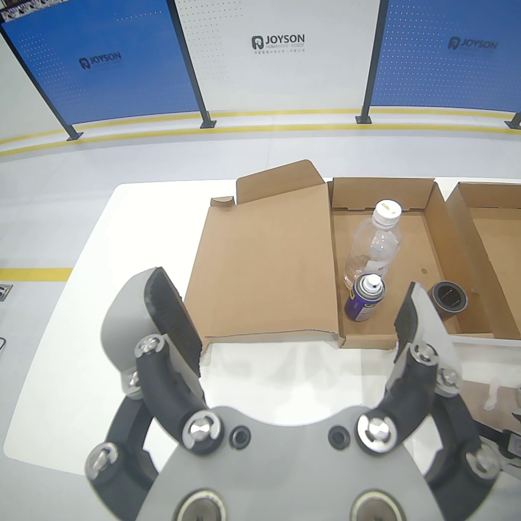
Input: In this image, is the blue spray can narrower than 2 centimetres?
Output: No
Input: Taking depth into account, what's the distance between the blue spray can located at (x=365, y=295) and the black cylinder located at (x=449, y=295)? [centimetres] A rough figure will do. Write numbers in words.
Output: Fourteen centimetres
